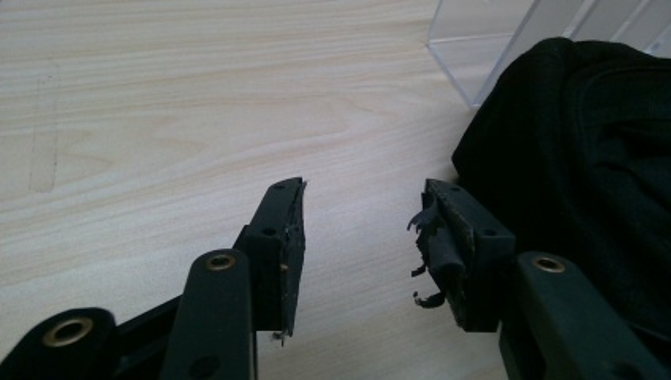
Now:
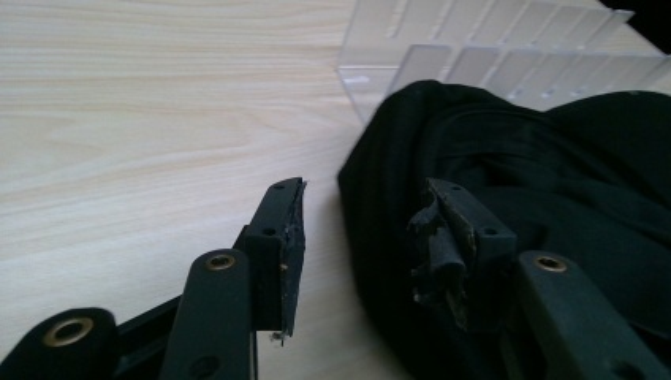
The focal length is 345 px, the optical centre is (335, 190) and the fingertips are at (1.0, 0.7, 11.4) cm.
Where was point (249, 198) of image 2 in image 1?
[355, 187]
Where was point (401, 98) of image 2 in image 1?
[538, 58]
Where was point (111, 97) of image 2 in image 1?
[207, 92]
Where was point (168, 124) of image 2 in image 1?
[264, 114]
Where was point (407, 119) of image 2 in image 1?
[551, 80]
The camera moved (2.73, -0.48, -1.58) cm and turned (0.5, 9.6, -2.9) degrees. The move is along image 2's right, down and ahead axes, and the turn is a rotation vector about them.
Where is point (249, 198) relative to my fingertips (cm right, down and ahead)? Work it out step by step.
Same point in image 1: (355, 187)
Lens distortion: small
Corrected for the turn = (355, 187) rotated by (-0.5, -9.6, 2.9) degrees = (297, 190)
Disparity in x = 297 - 249 = 48 px
Pixels from centre = 297 - 335 = -38 px
Depth = (focal length * move right - pixels from centre * move ahead) / disparity = (345 * 2.73 - (-38) * (-1.58)) / 48 = (941.85 - 60.04) / 48 = 881.81 / 48 = 18.4 cm
Right of the camera = (x - centre x) * depth / focal length = (249 - 335) * 18.4 / 345 = -4.6 cm
Down from the camera = (y - centre y) * depth / focal length = (198 - 190) * 18.4 / 345 = 0.4 cm
Offset = (right, down, depth) - fingertips = (-4.6, 0.4, 18.4) - (1.0, 0.7, 11.4) = (-5.6, -0.3, 7.0) cm
If I closed now, would that point be between the fingertips? no
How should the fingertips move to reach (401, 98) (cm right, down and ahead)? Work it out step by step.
Same point in image 1: (538, 58)
Lens distortion: small
Corrected for the turn = (538, 58) rotated by (-0.5, -9.6, 2.9) degrees = (472, 80)
Disparity in x = 472 - 401 = 71 px
Pixels from centre = 472 - 335 = 137 px
Depth = (focal length * move right - pixels from centre * move ahead) / disparity = (345 * 2.73 - 137 * (-1.58)) / 71 = (941.85 - (-216.46)) / 71 = 1158.31 / 71 = 16.3 cm
Right of the camera = (x - centre x) * depth / focal length = (401 - 335) * 16.3 / 345 = 3.1 cm
Down from the camera = (y - centre y) * depth / focal length = (98 - 190) * 16.3 / 345 = -4.3 cm
Offset = (right, down, depth) - fingertips = (3.1, -4.3, 16.3) - (1.0, 0.7, 11.4) = (2.1, -5.0, 4.9) cm
If I closed now, would that point be between the fingertips? no
